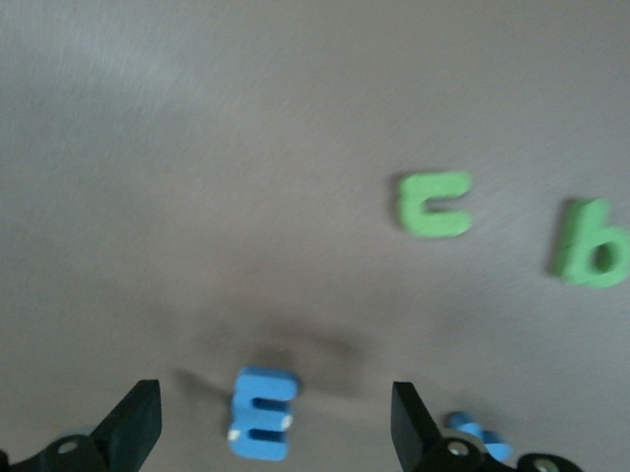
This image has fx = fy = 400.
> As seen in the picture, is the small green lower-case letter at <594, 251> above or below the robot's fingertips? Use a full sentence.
In the picture, the small green lower-case letter at <594, 251> is above the robot's fingertips.
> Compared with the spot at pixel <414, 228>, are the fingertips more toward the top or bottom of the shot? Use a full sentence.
The fingertips are closer to the bottom edge than the spot at pixel <414, 228>.
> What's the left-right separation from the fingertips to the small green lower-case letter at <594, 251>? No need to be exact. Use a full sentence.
The off-center distance of the small green lower-case letter at <594, 251> from the gripper centerline is 0.13 metres right.
